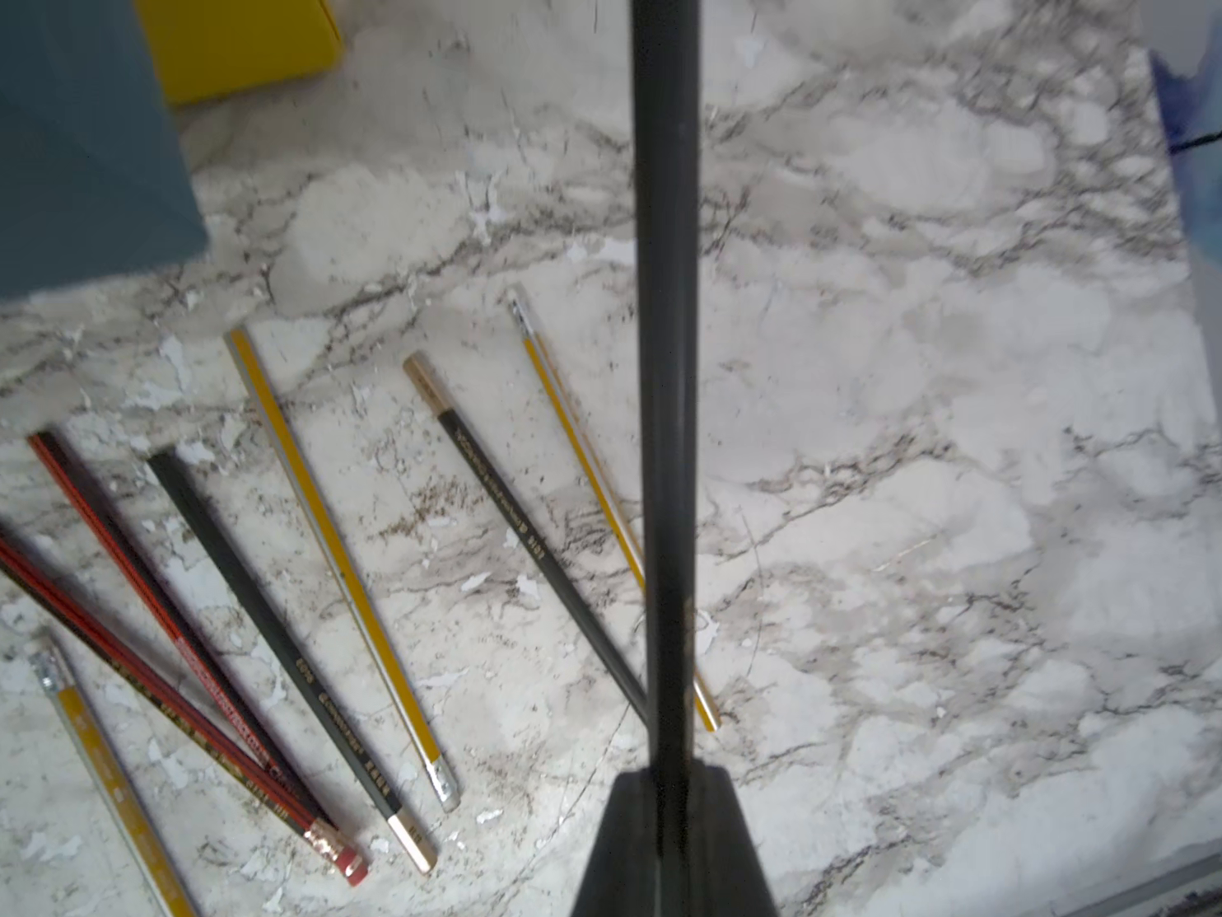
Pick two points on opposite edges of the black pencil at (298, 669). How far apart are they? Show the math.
Physical size ~ 17.6 cm
Edges: (156, 454), (431, 869)
Apparent size = sqrt((431 - 156)**2 + (869 - 454)**2) = 498 px
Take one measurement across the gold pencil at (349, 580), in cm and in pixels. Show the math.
Physical size ~ 18.9 cm
Edges: (232, 330), (455, 807)
Apparent size = sqrt((455 - 232)**2 + (807 - 330)**2) = 527 px
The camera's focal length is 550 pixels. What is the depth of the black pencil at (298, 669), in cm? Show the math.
Depth = focal length * physical size / apparent size = 550 * 17.6 / 498 = 19.4 cm
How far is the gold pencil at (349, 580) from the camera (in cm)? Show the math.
Depth = focal length * physical size / apparent size = 550 * 18.9 / 527 = 19.7 cm
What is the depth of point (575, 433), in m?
0.225
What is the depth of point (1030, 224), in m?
0.268
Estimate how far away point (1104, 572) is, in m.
0.268
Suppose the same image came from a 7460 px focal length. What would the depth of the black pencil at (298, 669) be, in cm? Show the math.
Depth = focal length * physical size / apparent size = 7460 * 17.6 / 498 = 263.6 cm
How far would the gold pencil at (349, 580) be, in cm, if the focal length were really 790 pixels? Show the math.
Depth = focal length * physical size / apparent size = 790 * 18.9 / 527 = 28.3 cm
